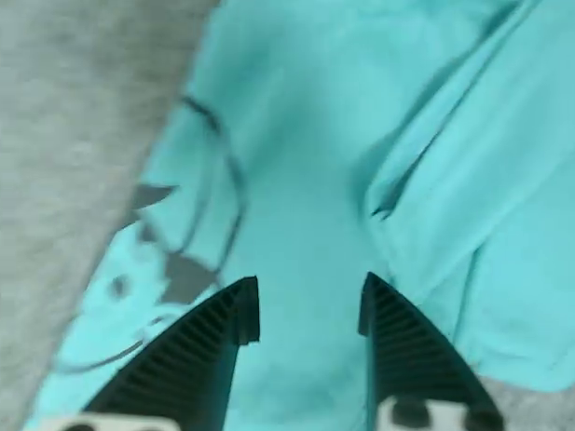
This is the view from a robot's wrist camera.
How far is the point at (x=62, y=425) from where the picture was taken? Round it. around 7 cm
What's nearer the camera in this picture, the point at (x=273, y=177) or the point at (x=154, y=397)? the point at (x=154, y=397)
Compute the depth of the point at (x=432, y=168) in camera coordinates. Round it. around 17 cm
